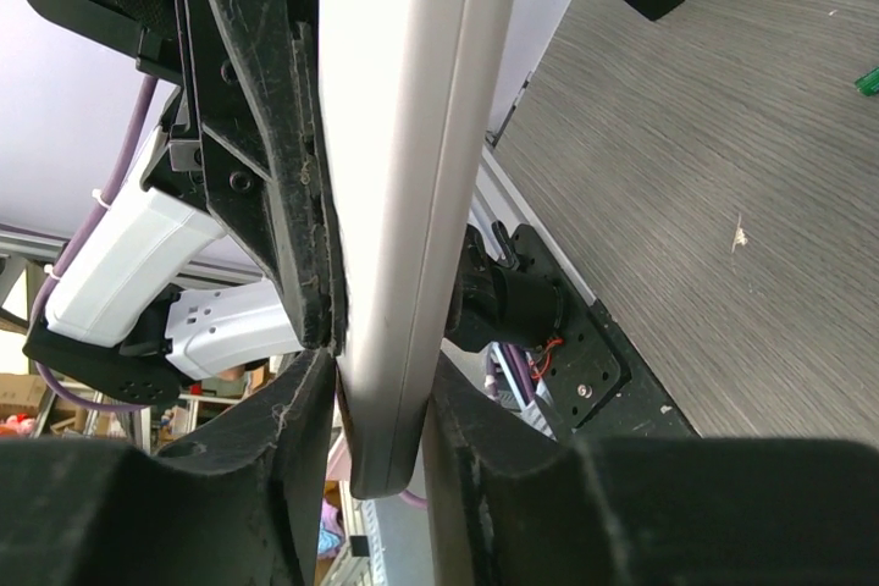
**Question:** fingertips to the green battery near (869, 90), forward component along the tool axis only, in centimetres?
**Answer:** The green battery near (869, 90) is 16.1 centimetres ahead.

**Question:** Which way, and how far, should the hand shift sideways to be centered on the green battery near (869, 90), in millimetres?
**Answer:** Estimate: 241 millimetres right.

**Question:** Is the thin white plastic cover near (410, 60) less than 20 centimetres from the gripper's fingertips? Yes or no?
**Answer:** Yes

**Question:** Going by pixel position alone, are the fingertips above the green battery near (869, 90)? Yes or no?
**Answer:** No.

